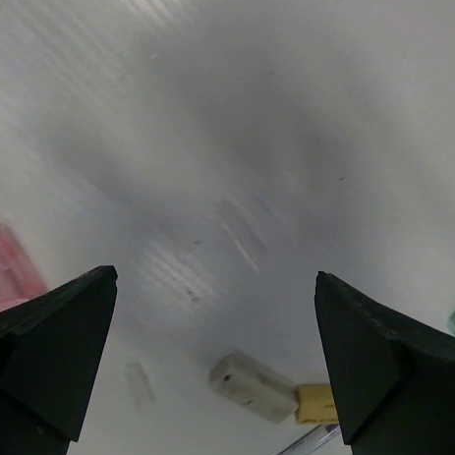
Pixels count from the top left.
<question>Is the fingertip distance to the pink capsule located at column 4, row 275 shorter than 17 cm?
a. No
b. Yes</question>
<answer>b</answer>
